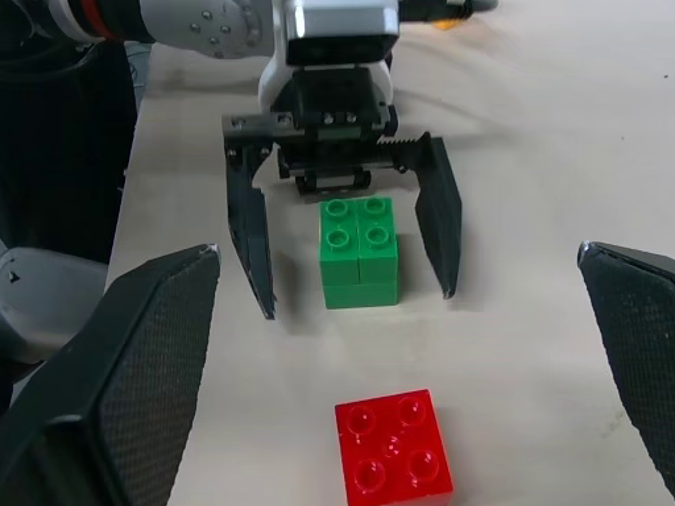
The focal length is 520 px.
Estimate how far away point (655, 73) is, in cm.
31.9
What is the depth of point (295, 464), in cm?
18.1
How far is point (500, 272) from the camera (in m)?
0.229
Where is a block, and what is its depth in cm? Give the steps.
Pixel: (397, 473)
Edges: (342, 469), (444, 451)
Size in the image = sqrt((444 - 342)^2 + (469 - 451)^2) = 104 px
Real size: about 3.0 cm
Distance from the camera = focal length * real size / size in the image = 520 * 3.0 / 104 = 15.0 cm
